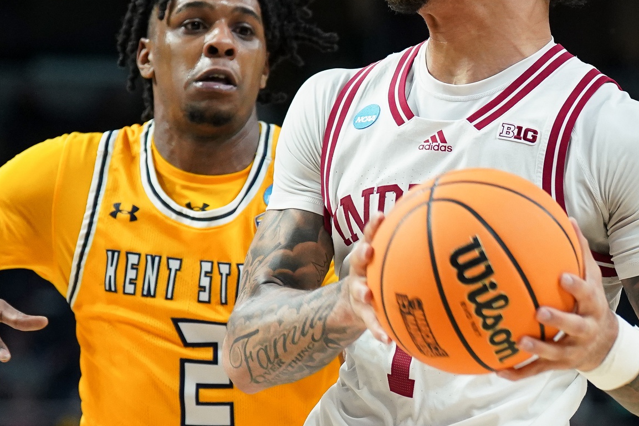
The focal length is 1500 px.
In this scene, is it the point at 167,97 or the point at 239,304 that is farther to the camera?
the point at 167,97

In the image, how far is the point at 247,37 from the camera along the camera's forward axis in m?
4.98

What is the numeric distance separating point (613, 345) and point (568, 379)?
60 cm

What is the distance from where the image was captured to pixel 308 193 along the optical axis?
3.72 m

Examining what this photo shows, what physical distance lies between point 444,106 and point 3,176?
73.2 inches

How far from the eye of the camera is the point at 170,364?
4493 millimetres

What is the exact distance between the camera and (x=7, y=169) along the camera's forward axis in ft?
16.0

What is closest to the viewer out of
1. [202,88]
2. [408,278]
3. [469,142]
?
[408,278]

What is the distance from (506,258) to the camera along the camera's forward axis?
9.28 feet

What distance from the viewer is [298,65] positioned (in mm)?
5456

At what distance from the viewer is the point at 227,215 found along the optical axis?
4.68 meters

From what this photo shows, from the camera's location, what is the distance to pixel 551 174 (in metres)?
3.36

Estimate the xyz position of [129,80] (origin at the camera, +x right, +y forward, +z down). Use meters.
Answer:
(-0.68, 5.40, -0.48)

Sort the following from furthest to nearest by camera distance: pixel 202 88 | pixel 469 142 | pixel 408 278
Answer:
pixel 202 88 → pixel 469 142 → pixel 408 278

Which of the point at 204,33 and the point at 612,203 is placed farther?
the point at 204,33

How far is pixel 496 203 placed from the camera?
292 cm

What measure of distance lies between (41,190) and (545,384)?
2.02 m

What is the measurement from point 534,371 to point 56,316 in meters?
13.5

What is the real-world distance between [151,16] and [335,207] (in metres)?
1.89

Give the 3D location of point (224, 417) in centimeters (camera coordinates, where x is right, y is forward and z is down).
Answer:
(-28, 443, 60)

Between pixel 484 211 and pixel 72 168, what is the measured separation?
7.32 ft

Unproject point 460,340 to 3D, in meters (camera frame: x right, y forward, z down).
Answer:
(0.27, 2.87, 0.24)

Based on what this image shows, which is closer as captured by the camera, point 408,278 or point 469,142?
point 408,278
